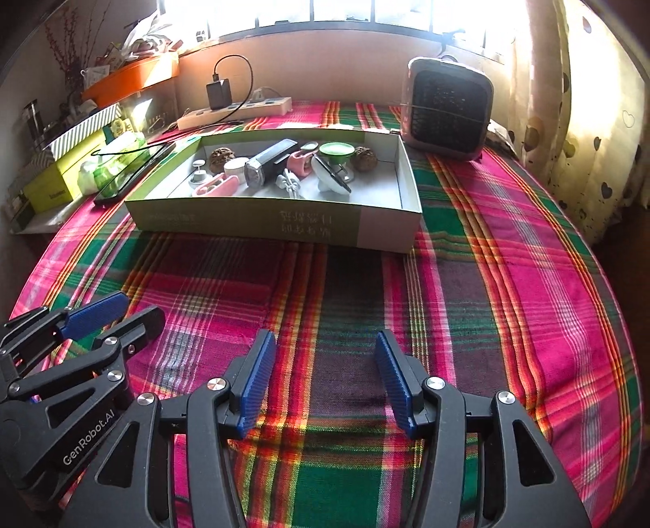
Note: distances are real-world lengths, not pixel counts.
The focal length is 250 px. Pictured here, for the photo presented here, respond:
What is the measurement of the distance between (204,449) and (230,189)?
8.30 inches

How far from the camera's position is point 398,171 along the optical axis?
22.7cm

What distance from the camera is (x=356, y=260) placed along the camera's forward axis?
0.165 metres

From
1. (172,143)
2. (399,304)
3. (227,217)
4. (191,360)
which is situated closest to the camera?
(191,360)

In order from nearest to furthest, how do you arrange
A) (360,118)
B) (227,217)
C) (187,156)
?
(227,217) < (187,156) < (360,118)

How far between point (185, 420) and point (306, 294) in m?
0.100

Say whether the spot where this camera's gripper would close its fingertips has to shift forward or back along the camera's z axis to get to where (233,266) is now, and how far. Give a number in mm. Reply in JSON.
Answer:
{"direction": "forward", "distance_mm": 34}

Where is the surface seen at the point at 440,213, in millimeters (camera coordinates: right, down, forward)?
(103, -52, 198)

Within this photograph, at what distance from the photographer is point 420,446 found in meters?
0.090

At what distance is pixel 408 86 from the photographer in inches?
9.17

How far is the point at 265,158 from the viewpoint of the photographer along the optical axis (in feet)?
0.689

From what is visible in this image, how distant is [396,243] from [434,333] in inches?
2.52

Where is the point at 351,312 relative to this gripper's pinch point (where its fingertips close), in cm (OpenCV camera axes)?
(1.5, -1.4, 1.1)

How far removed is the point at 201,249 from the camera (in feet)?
0.575

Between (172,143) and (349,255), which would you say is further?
(172,143)

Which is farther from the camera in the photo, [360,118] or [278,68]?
[278,68]

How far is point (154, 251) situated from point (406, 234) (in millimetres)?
197

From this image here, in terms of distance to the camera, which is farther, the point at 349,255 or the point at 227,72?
the point at 227,72

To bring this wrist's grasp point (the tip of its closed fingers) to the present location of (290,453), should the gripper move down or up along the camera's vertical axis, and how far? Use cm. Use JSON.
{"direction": "down", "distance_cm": 4.5}

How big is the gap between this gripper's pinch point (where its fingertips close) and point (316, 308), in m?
0.022

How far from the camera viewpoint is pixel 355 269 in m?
0.160

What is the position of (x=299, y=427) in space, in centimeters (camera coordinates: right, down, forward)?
(-1.1, 7.0, 9.7)

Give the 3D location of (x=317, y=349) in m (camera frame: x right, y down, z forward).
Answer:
(-0.003, 0.040, 0.126)

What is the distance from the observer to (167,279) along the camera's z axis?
15.7 centimetres

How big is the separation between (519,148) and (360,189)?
402 mm

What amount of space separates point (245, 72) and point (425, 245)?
627mm

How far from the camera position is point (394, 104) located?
0.485 metres
